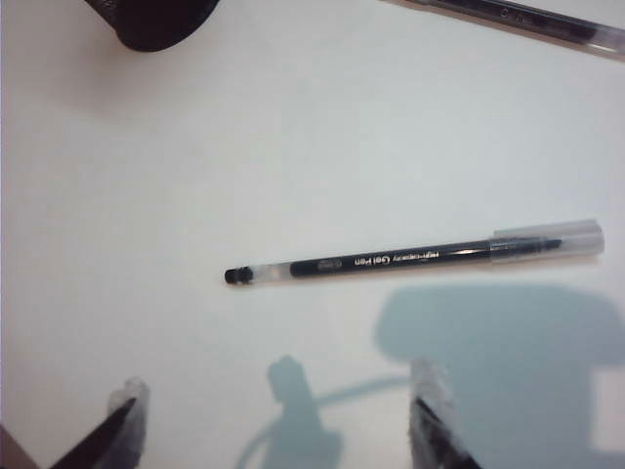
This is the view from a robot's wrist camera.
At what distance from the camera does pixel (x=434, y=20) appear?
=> Close to 0.223 m.
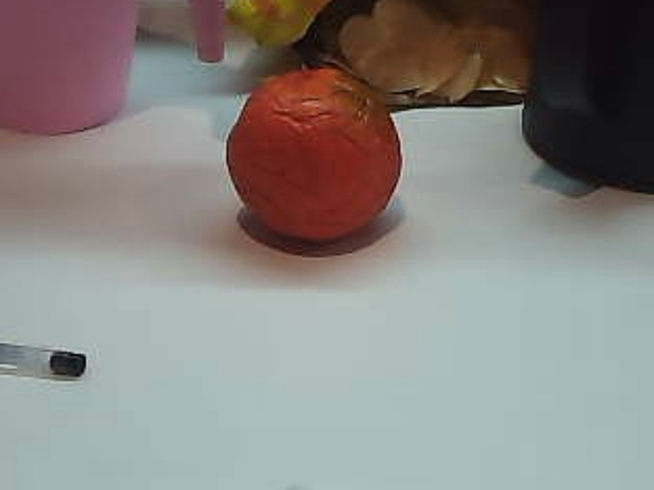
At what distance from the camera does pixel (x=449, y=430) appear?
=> Close to 0.329 m.
